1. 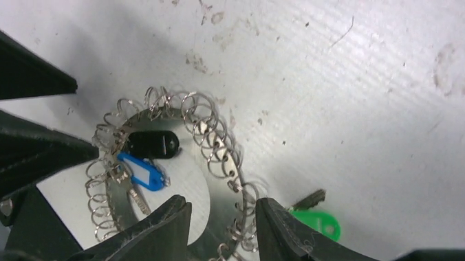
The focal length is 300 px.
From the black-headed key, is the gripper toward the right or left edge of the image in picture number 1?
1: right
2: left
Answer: 1
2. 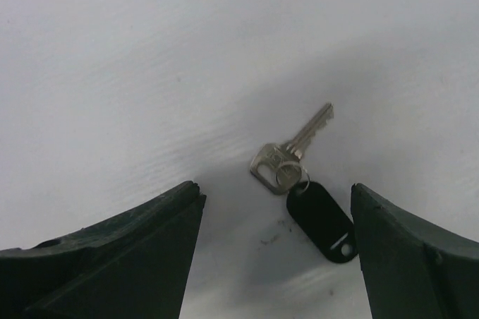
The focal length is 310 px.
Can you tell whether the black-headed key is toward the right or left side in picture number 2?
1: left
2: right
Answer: 2
